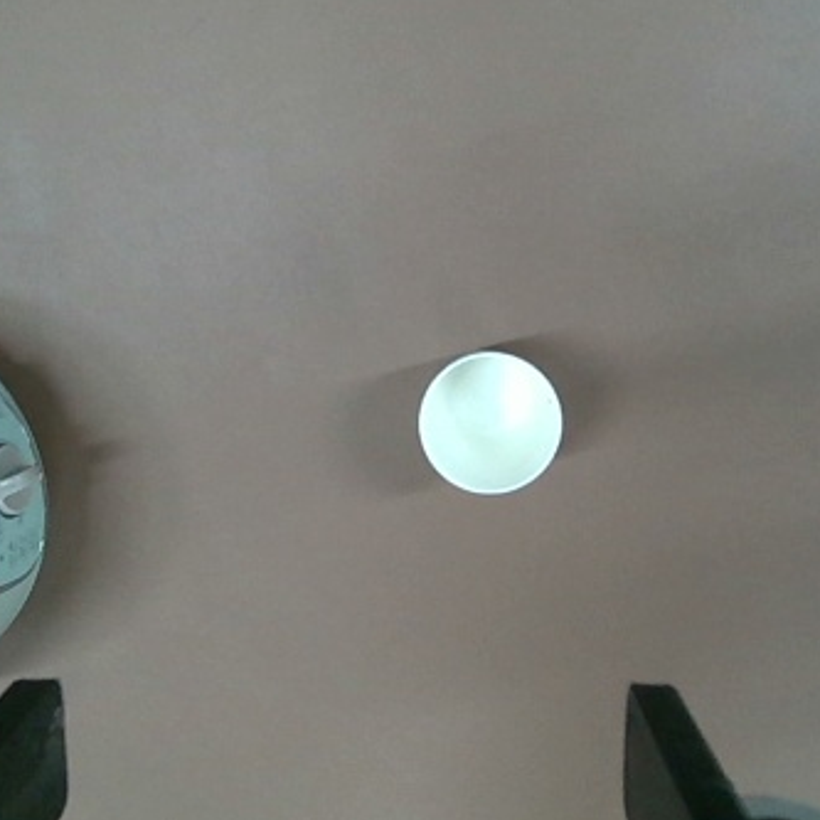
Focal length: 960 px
Looking through the camera, the cup is about 52 centimeters away.
A grasp on the cup requires a jaw opening of about 8 centimeters.
